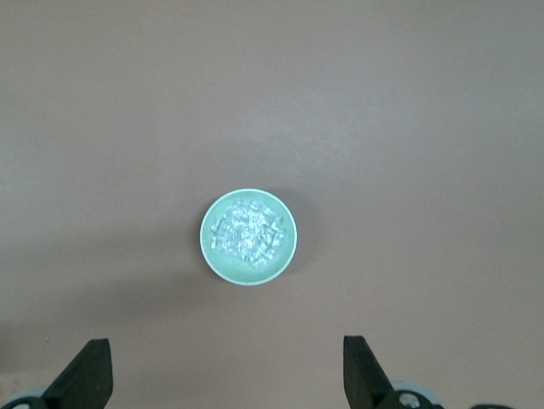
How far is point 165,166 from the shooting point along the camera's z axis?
23.04 inches

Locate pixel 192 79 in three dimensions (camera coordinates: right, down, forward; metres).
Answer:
(-0.118, -0.186, 0.579)

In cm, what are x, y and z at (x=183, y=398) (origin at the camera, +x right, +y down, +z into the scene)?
(-14.0, 30.3, 61.3)

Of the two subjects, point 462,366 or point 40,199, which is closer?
point 40,199

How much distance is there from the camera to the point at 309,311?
2.021 ft

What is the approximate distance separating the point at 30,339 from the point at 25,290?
0.253 feet

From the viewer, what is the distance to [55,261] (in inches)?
22.98

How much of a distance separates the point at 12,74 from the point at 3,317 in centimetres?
36.8

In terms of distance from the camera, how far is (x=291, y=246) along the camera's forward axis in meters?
0.566

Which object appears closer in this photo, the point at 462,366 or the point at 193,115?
the point at 193,115

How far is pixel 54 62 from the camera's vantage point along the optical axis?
0.563 metres

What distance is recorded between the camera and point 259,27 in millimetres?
580

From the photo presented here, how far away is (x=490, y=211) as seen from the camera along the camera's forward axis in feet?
2.048

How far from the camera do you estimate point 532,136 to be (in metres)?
0.620

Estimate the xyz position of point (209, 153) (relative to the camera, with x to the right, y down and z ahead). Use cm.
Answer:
(-9.4, -7.6, 58.9)

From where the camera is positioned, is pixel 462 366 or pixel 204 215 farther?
pixel 462 366

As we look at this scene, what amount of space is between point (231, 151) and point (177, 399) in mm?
394

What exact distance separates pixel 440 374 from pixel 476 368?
0.191ft

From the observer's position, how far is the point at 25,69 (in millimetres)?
560

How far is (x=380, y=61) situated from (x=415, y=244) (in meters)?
0.283

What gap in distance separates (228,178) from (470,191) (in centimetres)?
37.2
